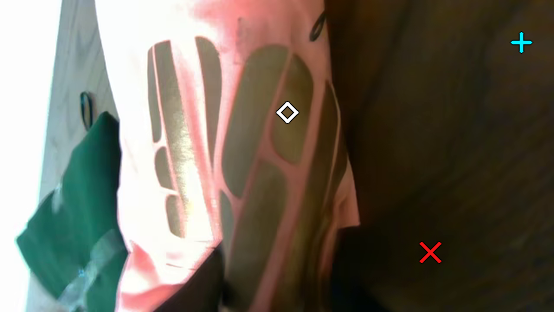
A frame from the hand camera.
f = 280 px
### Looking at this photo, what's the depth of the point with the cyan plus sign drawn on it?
around 6.1 centimeters

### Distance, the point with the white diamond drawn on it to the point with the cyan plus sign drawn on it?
around 5.4 centimeters

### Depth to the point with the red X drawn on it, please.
around 7.6 centimeters

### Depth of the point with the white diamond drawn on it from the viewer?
around 7.4 centimeters

